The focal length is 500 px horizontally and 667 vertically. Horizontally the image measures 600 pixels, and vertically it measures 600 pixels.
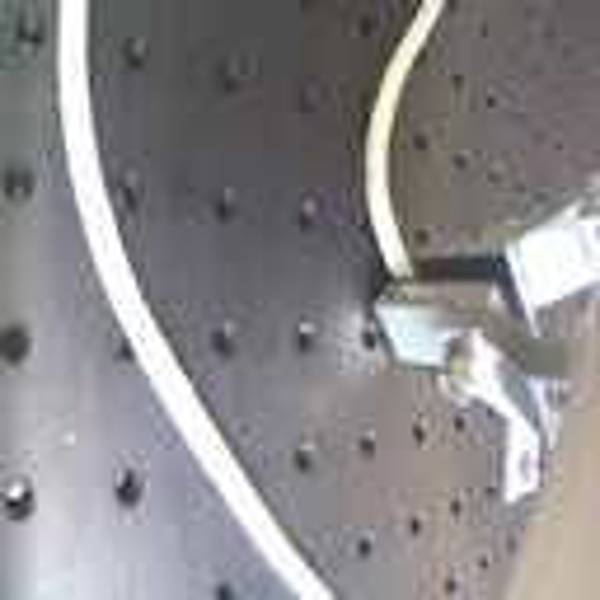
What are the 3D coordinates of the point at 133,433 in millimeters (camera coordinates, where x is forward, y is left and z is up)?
(103, 35, -21)

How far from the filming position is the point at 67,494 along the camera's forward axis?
9.3cm

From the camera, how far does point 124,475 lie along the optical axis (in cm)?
10.5

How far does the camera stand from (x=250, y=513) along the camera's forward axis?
0.381ft

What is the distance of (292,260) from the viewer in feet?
0.424

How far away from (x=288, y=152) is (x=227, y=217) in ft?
0.072

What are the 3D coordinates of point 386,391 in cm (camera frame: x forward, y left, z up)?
(15.0, -2.7, -2.0)

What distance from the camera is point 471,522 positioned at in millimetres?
177

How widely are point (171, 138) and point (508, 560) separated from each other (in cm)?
18.6

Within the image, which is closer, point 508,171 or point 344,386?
point 344,386

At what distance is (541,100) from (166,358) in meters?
0.209

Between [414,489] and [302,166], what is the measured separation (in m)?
0.086

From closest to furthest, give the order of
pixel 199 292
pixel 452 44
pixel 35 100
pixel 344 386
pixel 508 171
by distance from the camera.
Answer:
1. pixel 35 100
2. pixel 199 292
3. pixel 344 386
4. pixel 452 44
5. pixel 508 171

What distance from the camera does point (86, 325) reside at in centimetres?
9.7

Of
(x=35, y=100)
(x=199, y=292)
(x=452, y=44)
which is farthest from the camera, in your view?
(x=452, y=44)

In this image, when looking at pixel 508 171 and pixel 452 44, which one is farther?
pixel 508 171

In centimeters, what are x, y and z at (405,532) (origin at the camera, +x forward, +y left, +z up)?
(15.4, -3.5, -5.6)

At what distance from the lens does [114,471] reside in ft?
0.328

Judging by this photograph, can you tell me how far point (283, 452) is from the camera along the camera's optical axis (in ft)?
0.414

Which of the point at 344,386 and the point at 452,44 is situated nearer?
the point at 344,386

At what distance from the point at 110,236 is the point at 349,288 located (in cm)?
6.9

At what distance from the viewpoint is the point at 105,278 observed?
0.323ft

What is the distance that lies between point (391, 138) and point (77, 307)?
0.103 meters
